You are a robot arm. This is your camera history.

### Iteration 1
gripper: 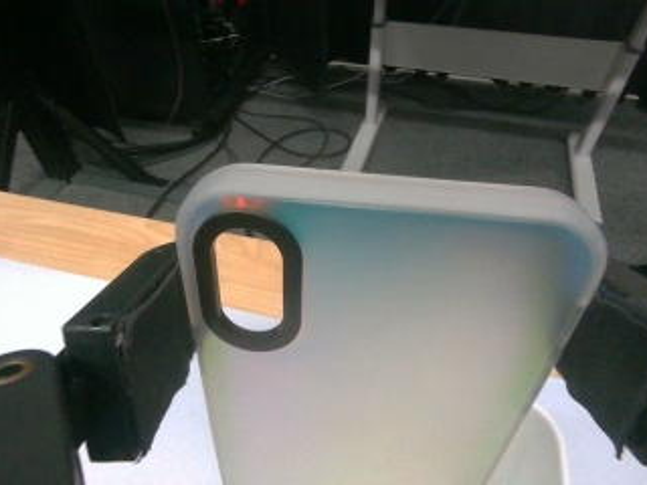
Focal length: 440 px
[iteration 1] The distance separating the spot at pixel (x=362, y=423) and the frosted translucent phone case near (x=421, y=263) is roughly 42 mm.
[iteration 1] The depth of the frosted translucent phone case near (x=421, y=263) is 67 mm.

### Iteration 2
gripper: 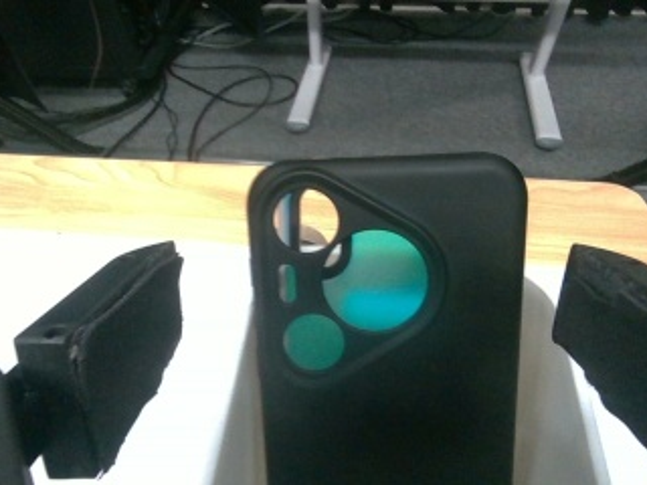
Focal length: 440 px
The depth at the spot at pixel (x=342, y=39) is 1740 mm.
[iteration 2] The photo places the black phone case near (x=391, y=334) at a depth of 126 mm.
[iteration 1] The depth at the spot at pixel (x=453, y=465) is 98 mm.
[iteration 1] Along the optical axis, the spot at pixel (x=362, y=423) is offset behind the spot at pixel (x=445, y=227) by 26 mm.
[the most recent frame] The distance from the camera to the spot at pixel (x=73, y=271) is 268 mm.
